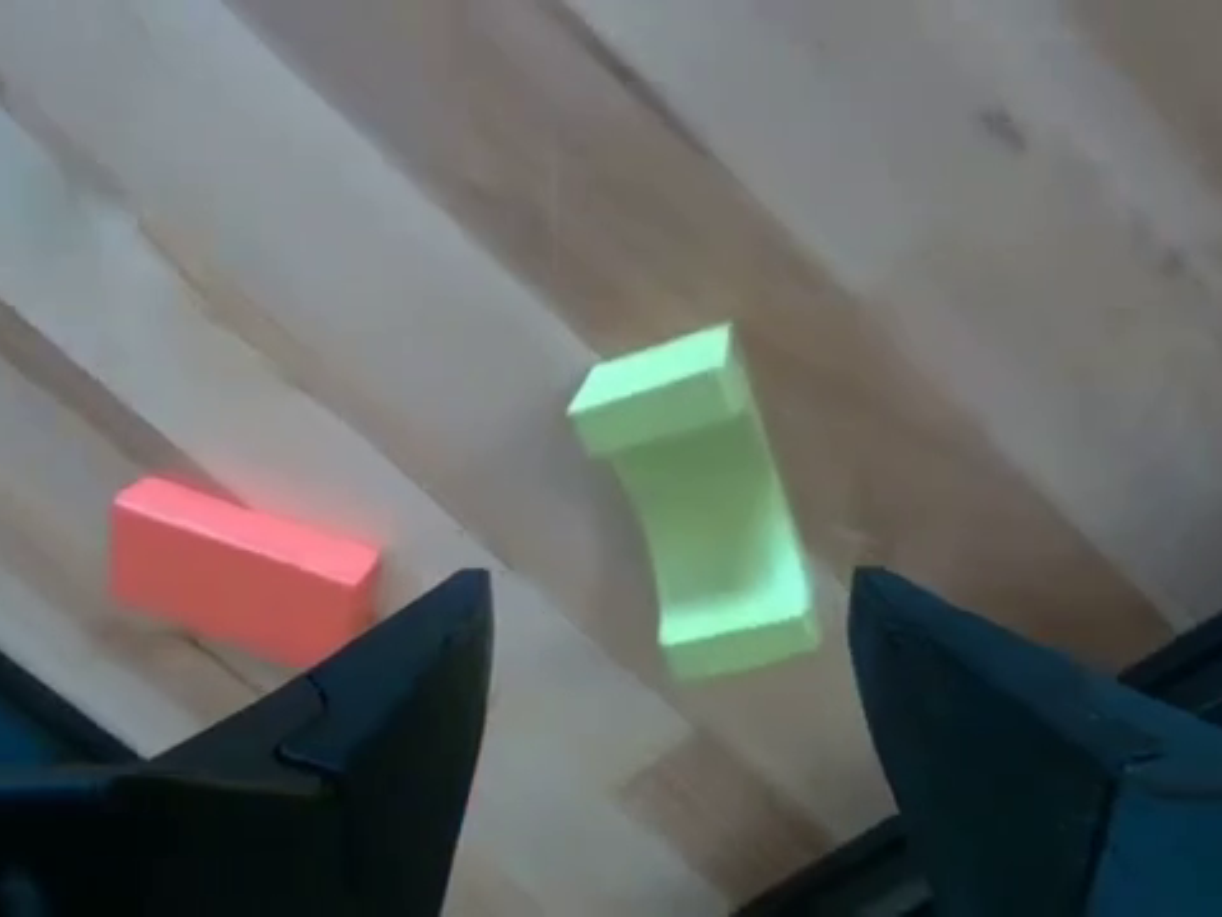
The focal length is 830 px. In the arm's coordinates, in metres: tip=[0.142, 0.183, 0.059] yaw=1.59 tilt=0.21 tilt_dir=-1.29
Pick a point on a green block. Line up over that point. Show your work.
Green block: pixel (696, 497)
Spot straight below the gripper: (712, 457)
Error right in the picture: about -0.003 m
Error up in the picture: about -0.009 m
Picture right, in the arm's axes = (cos(yaw), sin(yaw)) = (cos(1.59), sin(1.59)) = (-0.019, 1.000)
Picture up, in the arm's axes = (-sin(yaw), cos(yaw)) = (-1.000, -0.019)
Move = error right * picture right + error up * picture up = -0.003 * (-0.019, 1.000) + (-0.009) * (-1.000, -0.019) = (0.009, -0.003) m
Target = tip + move = (0.142, 0.183) + (0.009, -0.003) = (0.151, 0.180) m
Distance to move = sqrt(0.009^2 + (-0.003)^2) = 0.009 m
Already lined up (within 0.02 m)? 0.009 < 0.02, so yes
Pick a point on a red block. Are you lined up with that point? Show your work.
Red block: pixel (240, 566)
Spot straight below the gripper: (712, 457)
Error right in the picture: about -0.107 m
Error up in the picture: about -0.038 m
Picture right, in the arm's axes = (cos(yaw), sin(yaw)) = (cos(1.59), sin(1.59)) = (-0.019, 1.000)
Picture up, in the arm's axes = (-sin(yaw), cos(yaw)) = (-1.000, -0.019)
Move = error right * picture right + error up * picture up = -0.107 * (-0.019, 1.000) + (-0.038) * (-1.000, -0.019) = (0.040, -0.106) m
Target = tip + move = (0.142, 0.183) + (0.040, -0.106) = (0.182, 0.077) m
Distance to move = sqrt(0.040^2 + (-0.106)^2) = 0.113 m
Lined up (within 0.02 m)? 0.113 >= 0.02, so no
